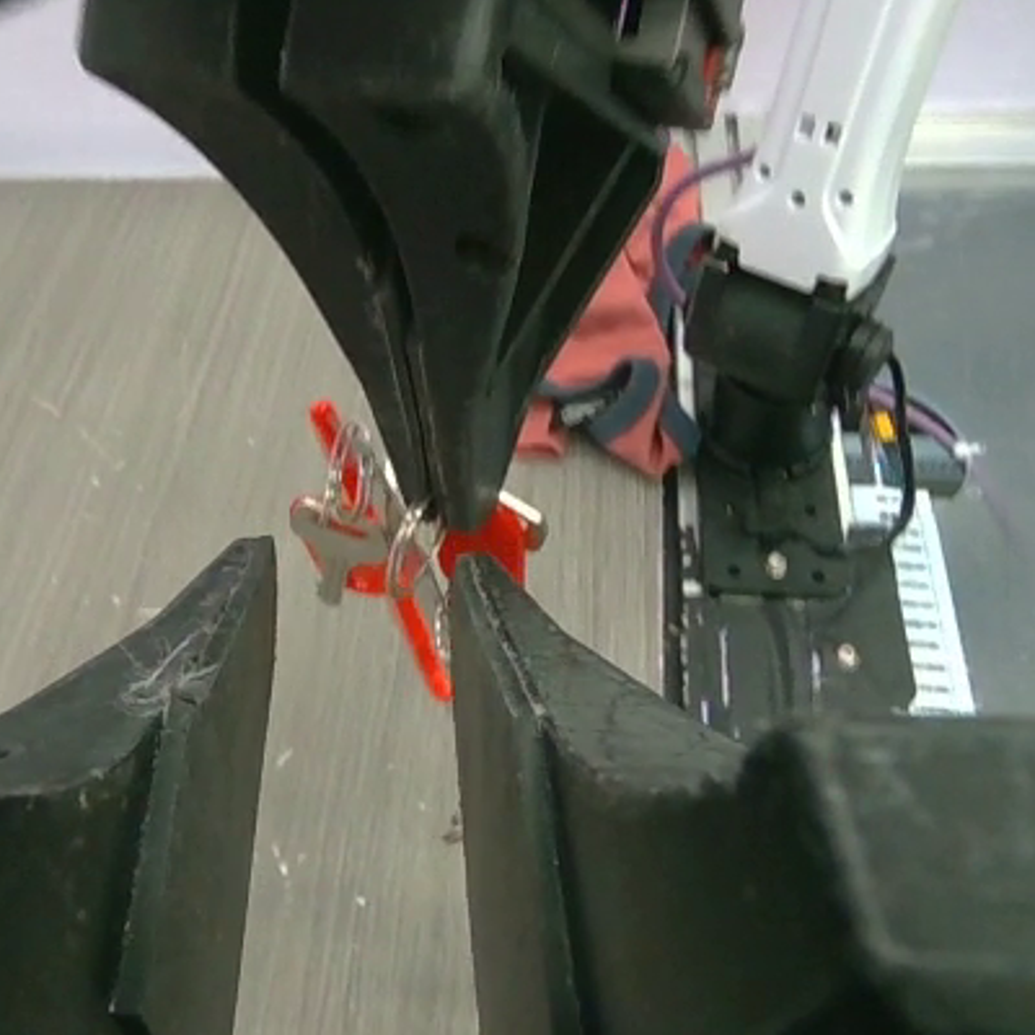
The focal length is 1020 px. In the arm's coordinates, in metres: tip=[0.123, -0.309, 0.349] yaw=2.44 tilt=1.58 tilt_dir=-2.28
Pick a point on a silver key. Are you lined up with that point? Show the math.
Silver key: at (340, 544)
Spot straight below the gripper: (489, 1023)
Offset right in the picture ≈ -0.009 m
Offset up in the picture ≈ 0.028 m
Picture right, in the arm's axes = (cos(yaw), sin(yaw)) = (cos(2.44), sin(2.44)) = (-0.764, 0.645)
Picture up, in the arm's axes = (-sin(yaw), cos(yaw)) = (-0.645, -0.764)
Move = offset right × picture right + offset up × picture up = -0.009 × (-0.764, 0.645) + 0.028 × (-0.645, -0.764) = (-0.011, -0.027) m
Target = tip + move = (0.123, -0.309) + (-0.011, -0.027) = (0.112, -0.336) m
Length of the move = √((-0.011)² + (-0.027)²) = 0.029 m
Lined up (within 0.02 m)? 0.029 ≥ 0.02, so no
